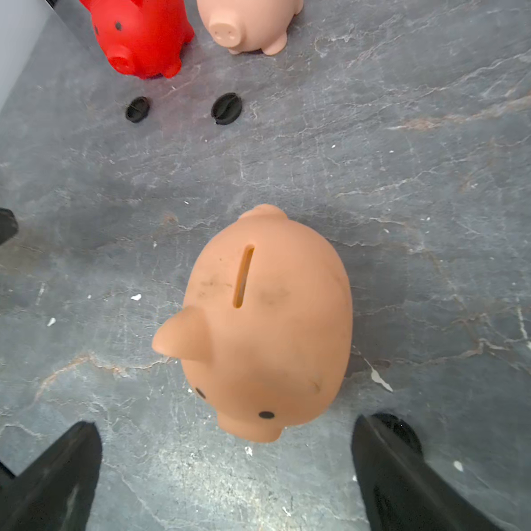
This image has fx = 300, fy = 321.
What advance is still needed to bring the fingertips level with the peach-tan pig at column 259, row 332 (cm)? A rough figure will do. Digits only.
5
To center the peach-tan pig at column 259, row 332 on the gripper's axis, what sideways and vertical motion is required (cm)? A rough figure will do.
right 1, up 0
